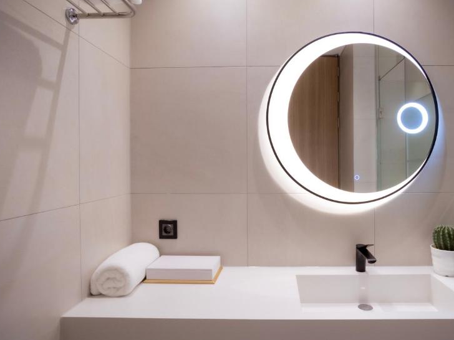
Seen from the camera, the led ring light on mirror at (355,119) lies at a depth of 1.54 m.
The distance from the camera to the folded white towel at (123,269) comes out to 1.29 m.
Of the rectangular sink basin and the white countertop, the one with the larger depth is the rectangular sink basin.
Straight-line distance, the led ring light on mirror at (355,119) to the large wall tile at (103,126): 0.99 m.
